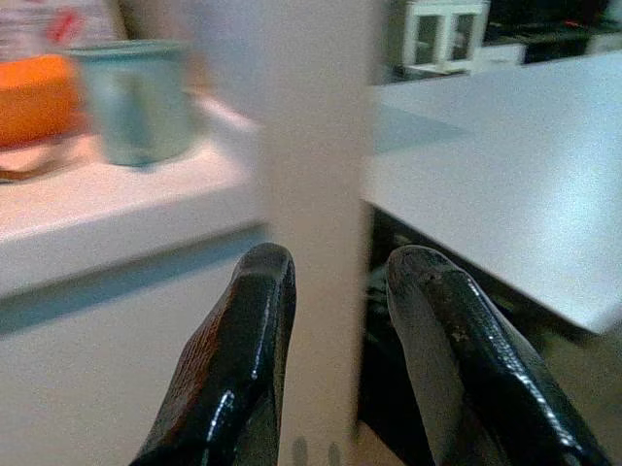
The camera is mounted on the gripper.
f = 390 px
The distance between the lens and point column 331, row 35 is 0.250 m.
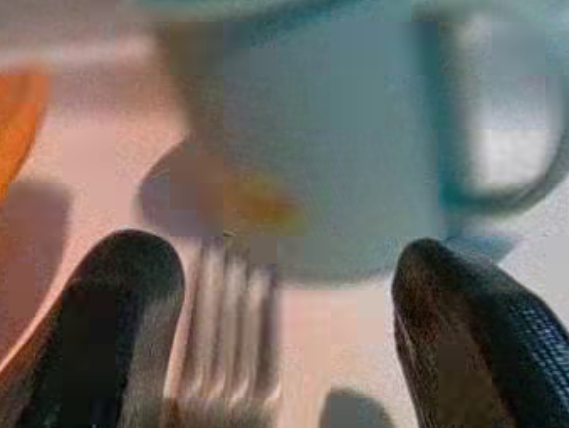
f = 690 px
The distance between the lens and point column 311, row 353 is 0.165 m.
